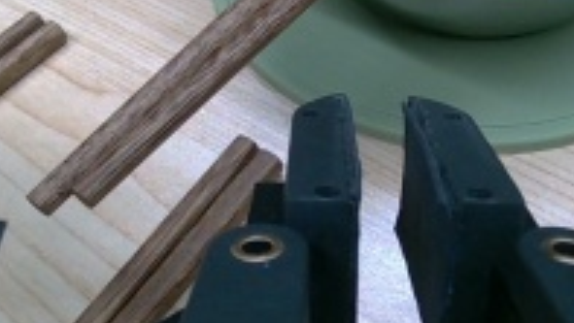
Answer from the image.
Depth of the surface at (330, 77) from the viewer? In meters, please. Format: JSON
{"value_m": 0.176}
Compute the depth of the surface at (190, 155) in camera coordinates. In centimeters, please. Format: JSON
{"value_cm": 17.0}
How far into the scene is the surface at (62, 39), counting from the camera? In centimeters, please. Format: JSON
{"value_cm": 19.6}
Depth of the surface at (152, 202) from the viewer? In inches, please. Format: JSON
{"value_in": 6.4}
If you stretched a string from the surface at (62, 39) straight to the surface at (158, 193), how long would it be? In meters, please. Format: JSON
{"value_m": 0.066}
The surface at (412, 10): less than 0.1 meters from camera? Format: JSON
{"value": false}
